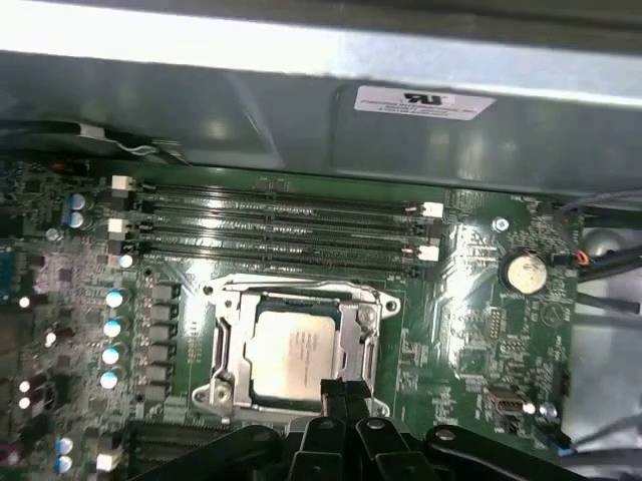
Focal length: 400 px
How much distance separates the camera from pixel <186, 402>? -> The depth is 20.8 cm.
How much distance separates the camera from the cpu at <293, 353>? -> The depth is 19.9 cm.
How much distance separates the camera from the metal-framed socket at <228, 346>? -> The depth is 20.2 cm.
